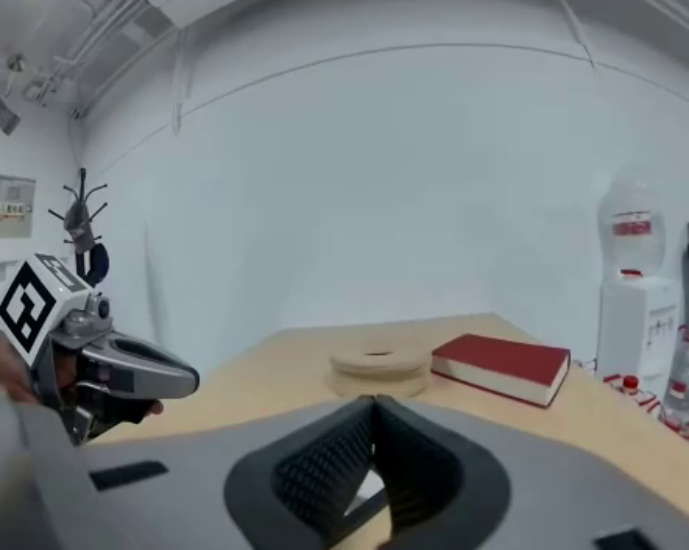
Operator: What depth does the camera see the spot at pixel (501, 265) at?
A. 53.2cm B. 92.8cm C. 30.5cm D. 161.7cm
Robot: B.
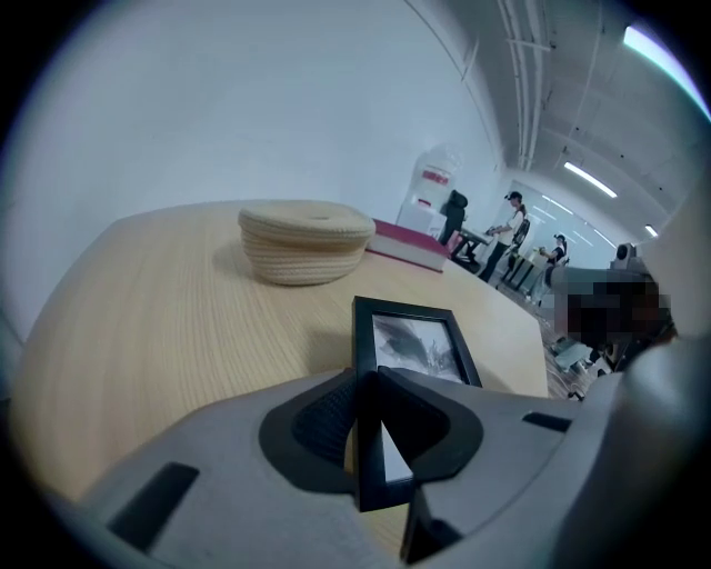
Operator: What depth does the camera see the spot at pixel (233, 200) at?
A. 27.4cm B. 54.4cm
Robot: B.
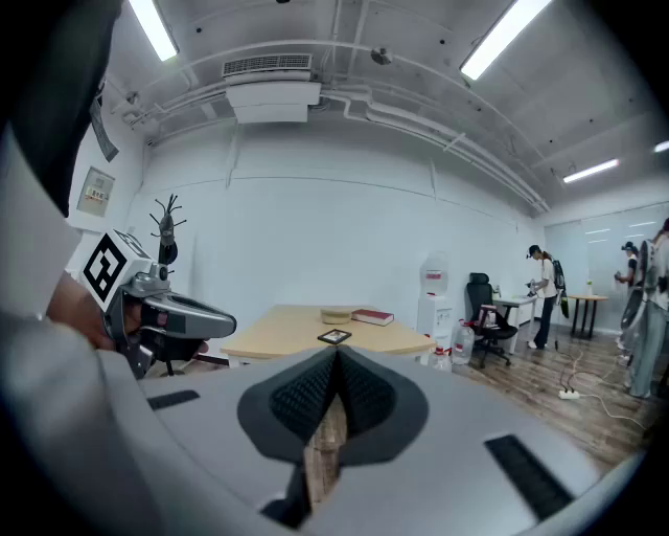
Operator: What depth does the camera see the spot at pixel (337, 164) at?
A. 79.5cm B. 36.5cm C. 173.1cm
Robot: C.
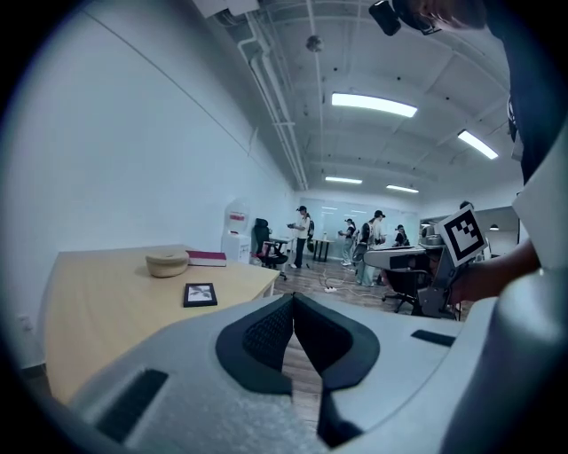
Operator: What depth does the camera see the spot at pixel (292, 276) at?
A. 510.4cm B. 1521.9cm C. 881.3cm D. 295.6cm
Robot: D.
